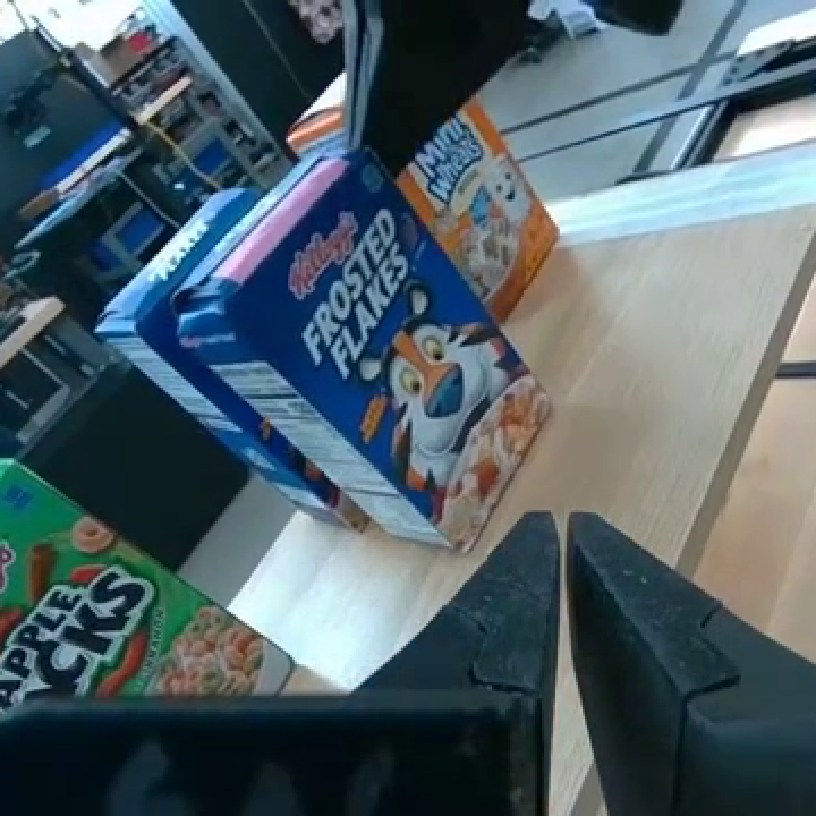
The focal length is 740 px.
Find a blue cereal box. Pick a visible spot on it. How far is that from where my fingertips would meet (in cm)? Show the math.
Where the fingertips would meet: at (561, 543), depth ≈ 11.0 cm
Blue cereal box: at (343, 329), depth ≈ 21.8 cm
Ahead = object depth - fingertip depth = 21.8 - 11.0 = 10.8 cm
Right of the fingertips ≈ -5.5 cm
Down from the fingertips ≈ -4.4 cm
Total distance = sqrt(ahead^2 + right^2 + down^2) = sqrt(10.8^2 + (-5.5)^2 + (-4.4)^2) = 12.9 cm
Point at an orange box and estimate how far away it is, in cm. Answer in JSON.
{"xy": [465, 184], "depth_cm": 33.7}
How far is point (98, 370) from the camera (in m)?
2.42
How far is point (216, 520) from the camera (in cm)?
249.9
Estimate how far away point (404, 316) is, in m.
0.23
